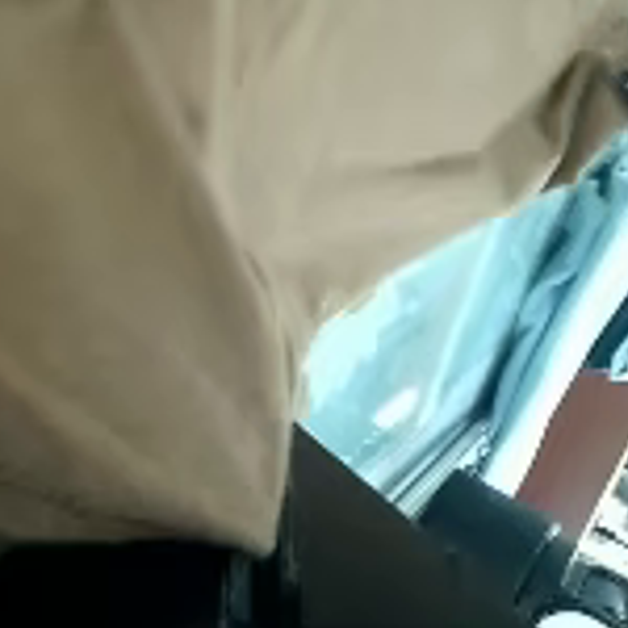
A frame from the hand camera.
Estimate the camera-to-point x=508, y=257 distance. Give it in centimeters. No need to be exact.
57
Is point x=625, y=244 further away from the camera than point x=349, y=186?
yes
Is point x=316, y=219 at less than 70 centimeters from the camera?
yes
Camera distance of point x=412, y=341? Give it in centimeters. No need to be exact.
47
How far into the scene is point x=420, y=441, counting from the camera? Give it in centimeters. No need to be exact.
60
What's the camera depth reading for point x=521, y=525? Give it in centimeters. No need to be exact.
60
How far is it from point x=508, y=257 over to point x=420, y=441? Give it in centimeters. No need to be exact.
12
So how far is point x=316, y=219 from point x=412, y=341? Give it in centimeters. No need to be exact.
18
